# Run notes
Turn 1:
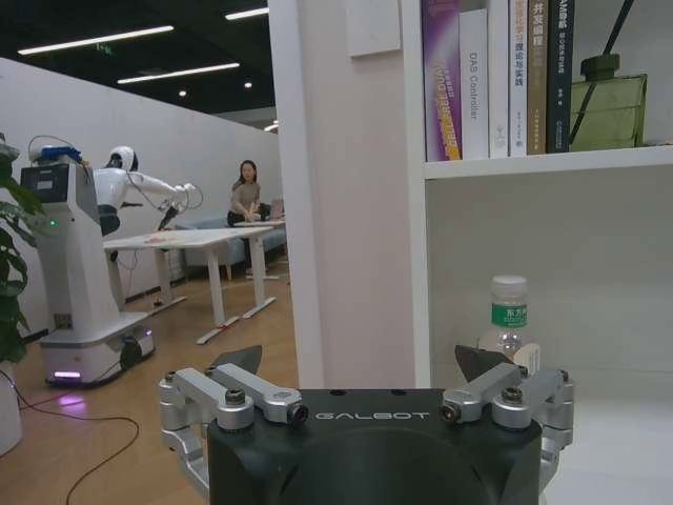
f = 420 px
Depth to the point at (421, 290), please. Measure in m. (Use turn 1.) approx. 0.49 meters
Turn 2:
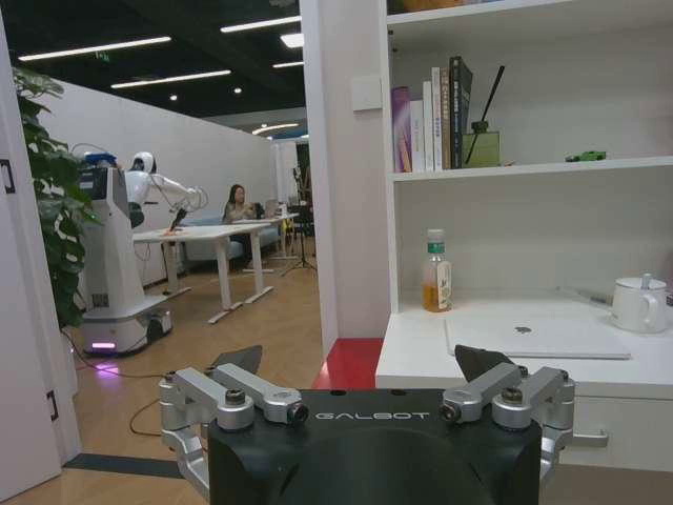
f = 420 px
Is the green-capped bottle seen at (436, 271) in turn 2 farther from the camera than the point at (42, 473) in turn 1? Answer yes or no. no
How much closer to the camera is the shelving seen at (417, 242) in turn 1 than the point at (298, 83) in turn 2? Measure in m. 6.23 meters
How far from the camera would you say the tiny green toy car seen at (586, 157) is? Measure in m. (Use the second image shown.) approx. 0.94 meters
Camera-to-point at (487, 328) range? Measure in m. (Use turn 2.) approx. 0.87 meters
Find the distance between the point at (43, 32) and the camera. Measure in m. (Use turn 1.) approx. 6.07 meters
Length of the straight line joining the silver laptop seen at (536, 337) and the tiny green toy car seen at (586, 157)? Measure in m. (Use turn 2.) approx. 0.45 meters
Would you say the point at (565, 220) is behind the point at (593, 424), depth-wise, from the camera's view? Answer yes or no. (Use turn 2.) yes
